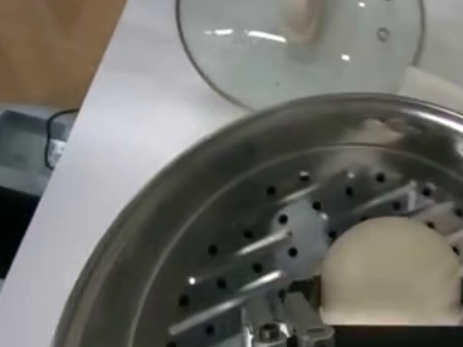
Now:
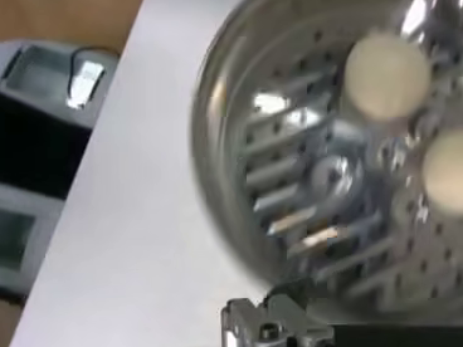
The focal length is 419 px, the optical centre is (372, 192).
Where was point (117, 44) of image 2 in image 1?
hidden
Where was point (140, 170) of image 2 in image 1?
hidden
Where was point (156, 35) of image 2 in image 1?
[98, 145]
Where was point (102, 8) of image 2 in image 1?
[91, 60]
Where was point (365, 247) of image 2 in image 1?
out of view
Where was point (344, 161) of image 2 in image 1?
out of view
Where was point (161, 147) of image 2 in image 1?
hidden
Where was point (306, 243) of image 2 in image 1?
out of view
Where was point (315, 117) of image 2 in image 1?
hidden
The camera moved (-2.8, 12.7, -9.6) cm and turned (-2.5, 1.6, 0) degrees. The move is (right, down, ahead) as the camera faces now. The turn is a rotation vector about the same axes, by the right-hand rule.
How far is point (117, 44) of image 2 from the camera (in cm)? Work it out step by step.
Match in image 1: hidden, so can't triangulate
Depth by eye ≈ 124.1 cm
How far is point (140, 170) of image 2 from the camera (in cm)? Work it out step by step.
Match in image 1: hidden, so can't triangulate
Depth by eye ≈ 47.8 cm
